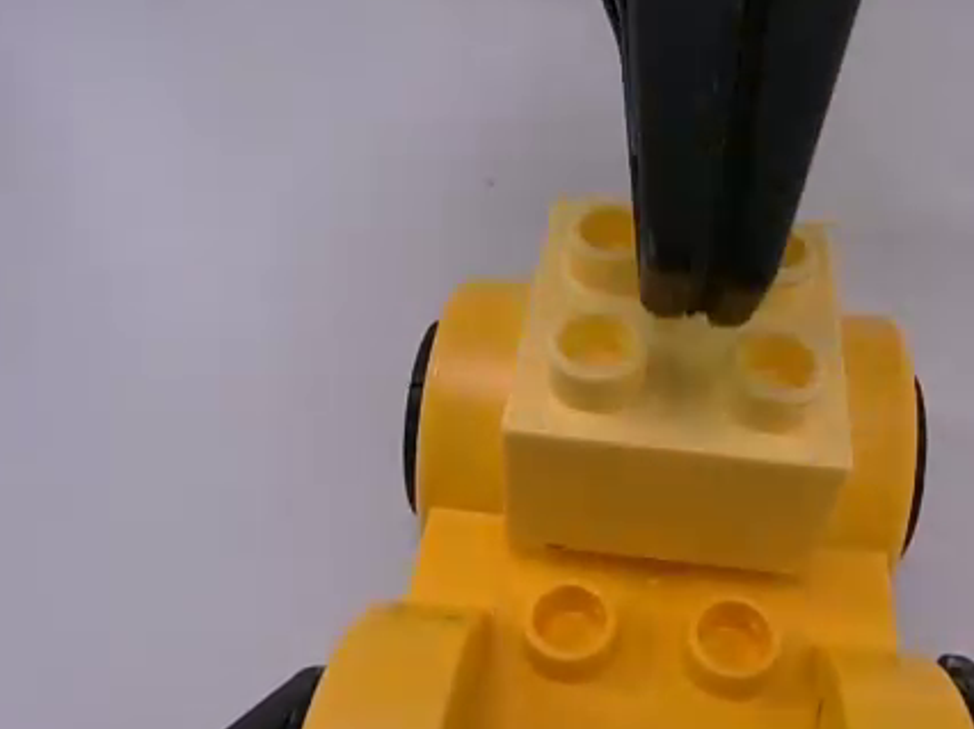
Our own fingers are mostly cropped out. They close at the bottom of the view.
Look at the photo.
**Question:** Robot, is the block at [671, 442] under 3 inches from your finger tips? Answer in JSON.
**Answer:** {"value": true}

